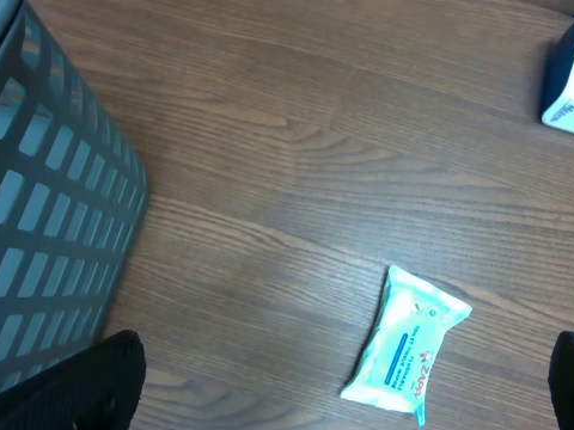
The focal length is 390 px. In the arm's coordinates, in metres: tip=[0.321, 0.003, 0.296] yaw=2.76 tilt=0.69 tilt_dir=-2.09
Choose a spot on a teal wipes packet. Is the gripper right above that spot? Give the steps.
Teal wipes packet: at (420, 311)
Spot straight below the gripper: (305, 318)
Error right in the image: about 0.109 m
Error up in the image: about 0.008 m
Image right, in the arm's axes = (cos(yaw), sin(yaw)) = (cos(2.76), sin(2.76)) = (-0.928, 0.372)
Image up, in the arm's axes = (-sin(yaw), cos(yaw)) = (-0.372, -0.928)
Move = error right * image right + error up * image up = 0.109 * (-0.928, 0.372) + 0.008 * (-0.372, -0.928) = (-0.104, 0.033) m
Goal = tip + move = (0.321, 0.003) + (-0.104, 0.033) = (0.217, 0.036) m
Length of the move = sqrt((-0.104)^2 + 0.033^2) = 0.109 m
Lined up (within 0.02 m)? 0.109 >= 0.02, so no
